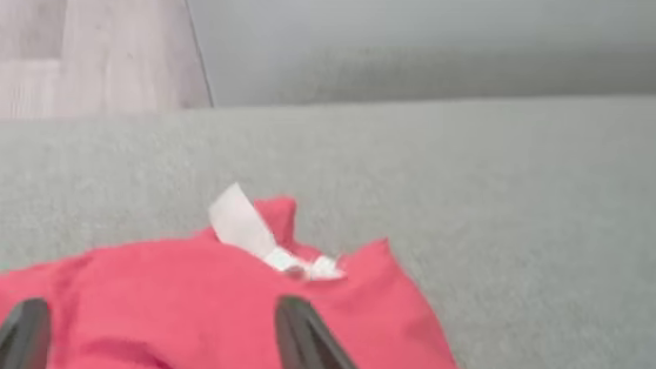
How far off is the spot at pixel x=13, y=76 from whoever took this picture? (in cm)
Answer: around 101.5 cm
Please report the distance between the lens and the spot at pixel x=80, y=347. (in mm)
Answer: around 156 mm
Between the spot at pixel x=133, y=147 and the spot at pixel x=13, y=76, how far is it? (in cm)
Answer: around 85.0 cm
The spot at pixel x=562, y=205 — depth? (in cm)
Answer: around 35.9 cm
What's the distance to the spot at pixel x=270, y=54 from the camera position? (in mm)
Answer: around 625 mm
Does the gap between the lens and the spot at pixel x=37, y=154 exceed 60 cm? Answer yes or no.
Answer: no
